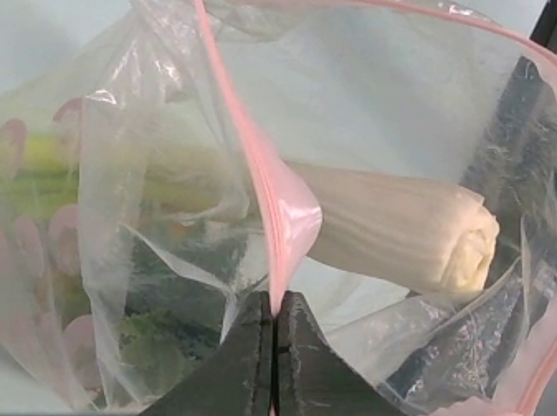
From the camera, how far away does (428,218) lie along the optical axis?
0.785ft

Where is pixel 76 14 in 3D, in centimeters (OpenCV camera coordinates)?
(-12.6, -12.1, 40.7)

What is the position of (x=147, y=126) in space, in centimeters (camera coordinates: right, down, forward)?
(-4.2, -2.6, 21.1)

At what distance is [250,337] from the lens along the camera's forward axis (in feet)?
0.372

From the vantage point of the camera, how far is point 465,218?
239 millimetres

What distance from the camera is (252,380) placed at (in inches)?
3.68

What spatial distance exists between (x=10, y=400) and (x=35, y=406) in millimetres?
14

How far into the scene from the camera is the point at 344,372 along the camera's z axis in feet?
0.319

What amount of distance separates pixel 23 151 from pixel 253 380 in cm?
21.8

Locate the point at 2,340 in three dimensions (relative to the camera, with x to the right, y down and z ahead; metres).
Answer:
(-0.147, 0.071, 0.342)

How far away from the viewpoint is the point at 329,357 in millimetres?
104

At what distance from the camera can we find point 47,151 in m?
0.269

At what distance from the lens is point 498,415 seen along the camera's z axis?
20.2 centimetres

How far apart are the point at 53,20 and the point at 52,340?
0.685 feet

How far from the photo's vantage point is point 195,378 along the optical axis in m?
0.094

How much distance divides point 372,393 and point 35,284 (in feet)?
0.751
